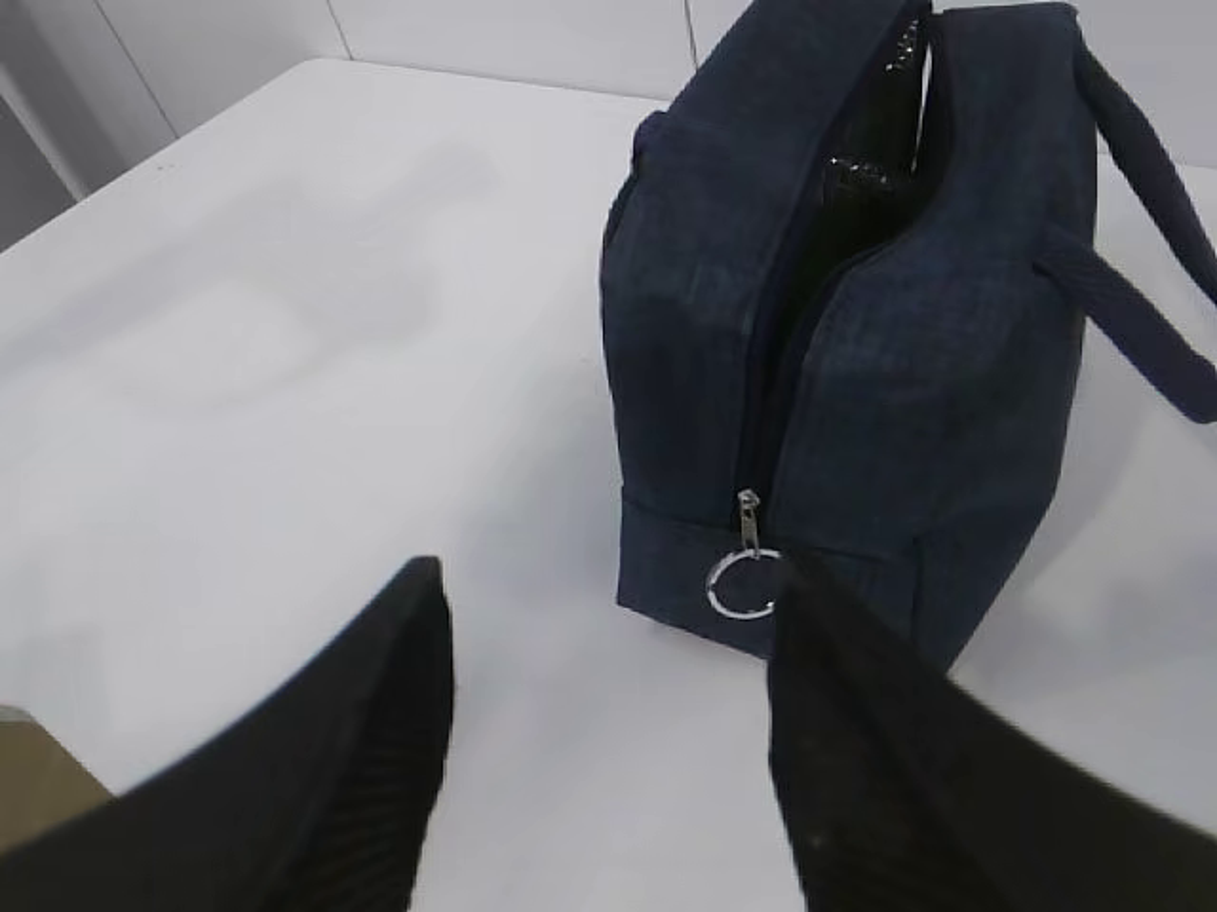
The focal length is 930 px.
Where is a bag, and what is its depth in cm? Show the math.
Pixel: (847, 289)
Edge pixels: (605, 333), (1176, 333)
Size in pixels = 1176 − 605 = 571 px
Actual size ≈ 15.6 cm
Distance = focal length × actual size ÷ size in pixels = 930 × 15.6 ÷ 571 = 25.4 cm
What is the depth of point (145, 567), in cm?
49.6
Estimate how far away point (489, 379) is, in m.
0.535
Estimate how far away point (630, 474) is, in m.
0.307
